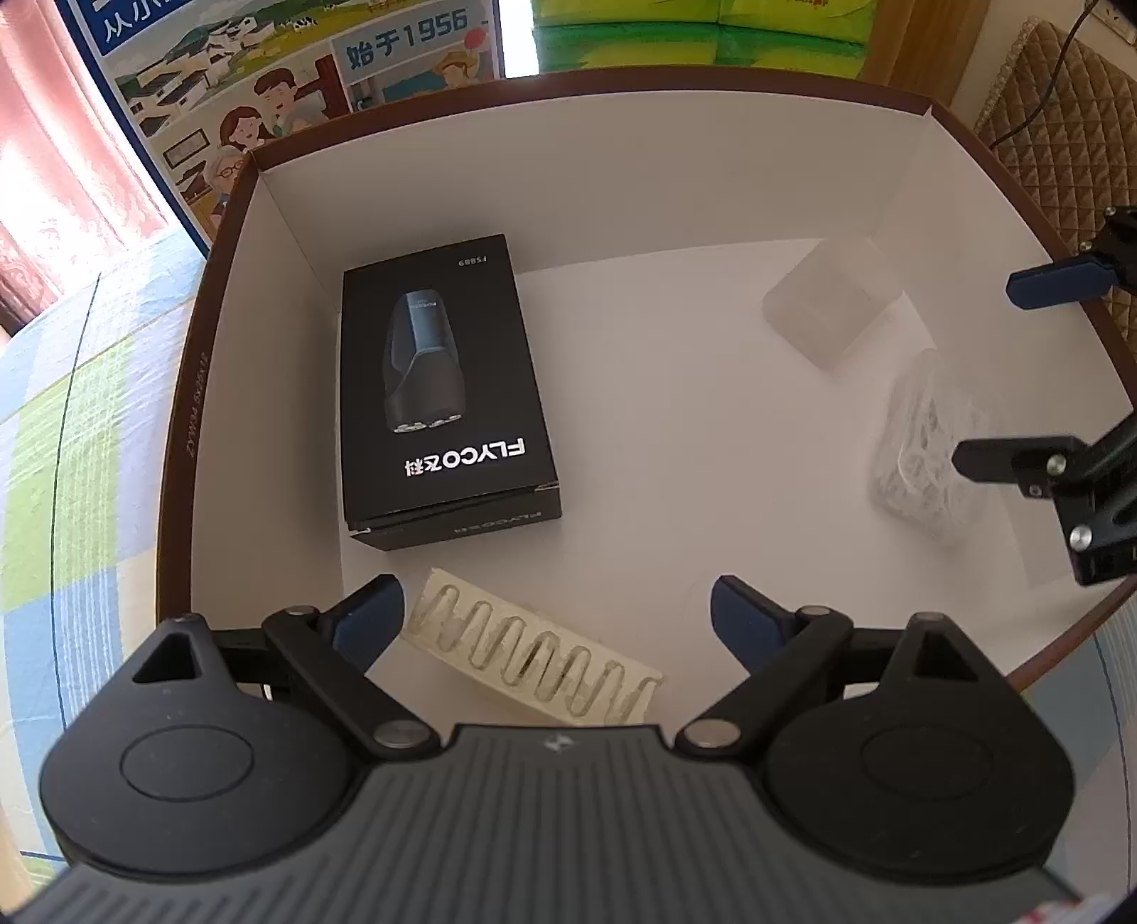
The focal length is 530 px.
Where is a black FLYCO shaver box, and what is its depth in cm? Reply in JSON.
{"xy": [444, 441], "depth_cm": 18.7}
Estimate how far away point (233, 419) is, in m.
0.142
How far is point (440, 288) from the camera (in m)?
0.216
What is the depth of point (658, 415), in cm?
23.7
